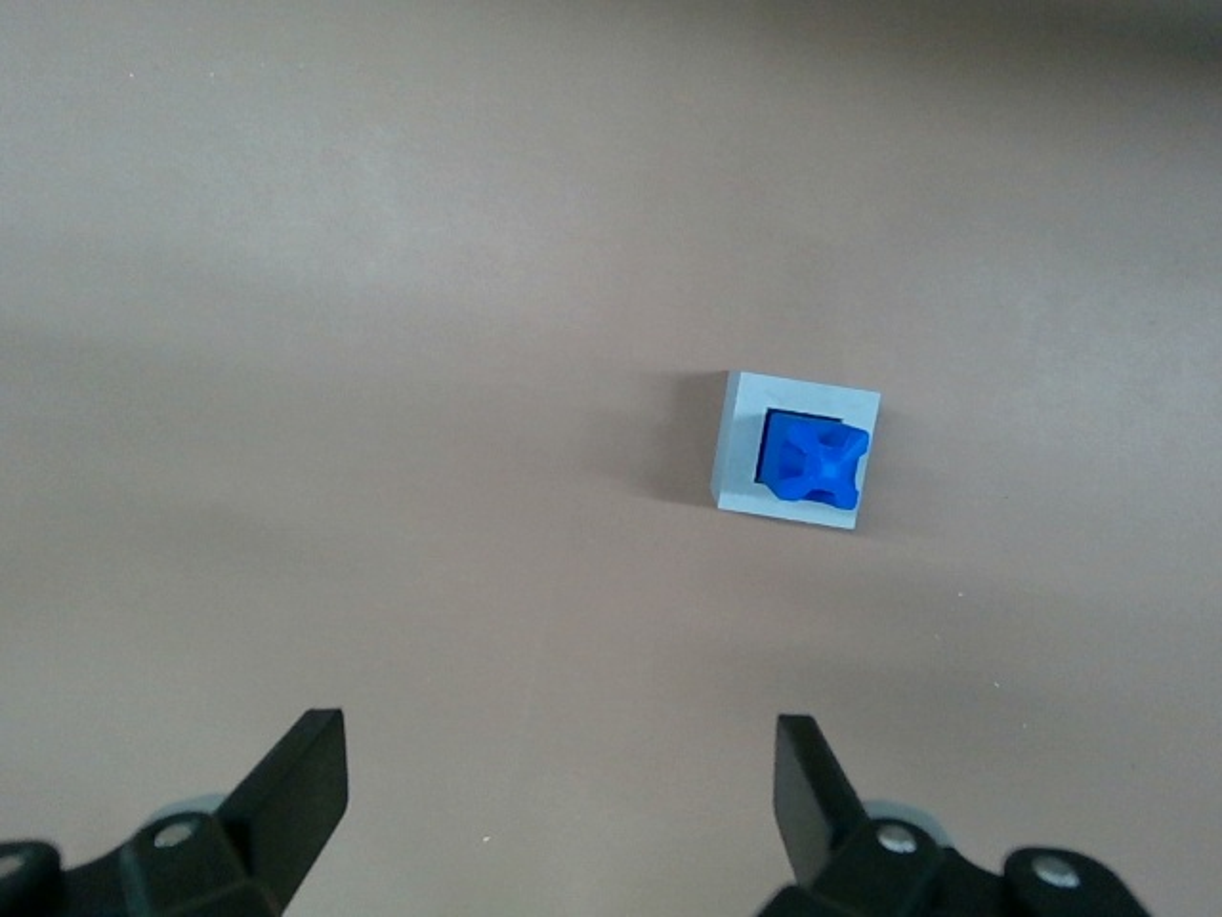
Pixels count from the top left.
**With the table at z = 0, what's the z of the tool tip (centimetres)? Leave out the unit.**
40.7

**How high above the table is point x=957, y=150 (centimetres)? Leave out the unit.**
0.0

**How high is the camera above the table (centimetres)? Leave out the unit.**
55.3

